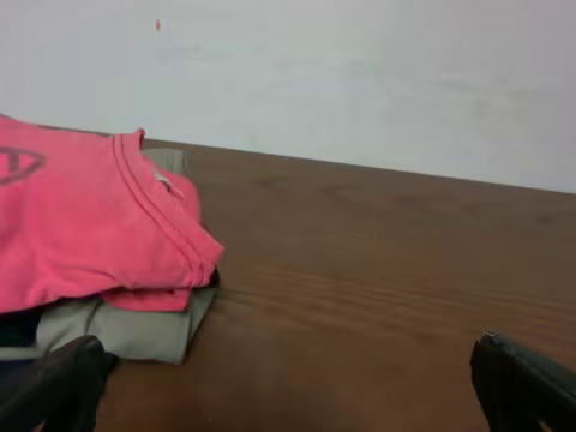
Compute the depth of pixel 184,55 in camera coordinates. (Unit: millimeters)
548 mm.

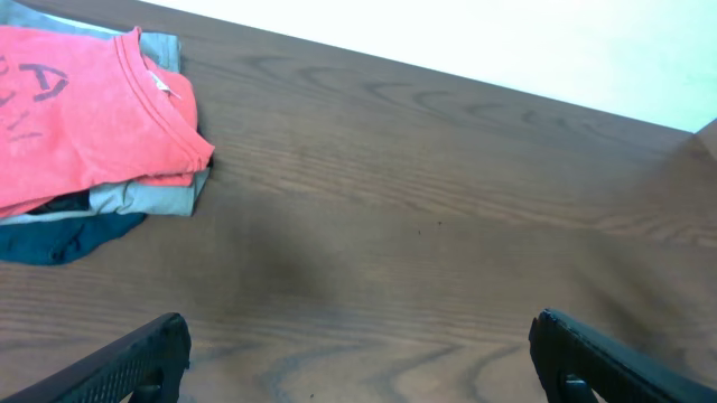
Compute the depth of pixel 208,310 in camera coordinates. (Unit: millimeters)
355 mm.

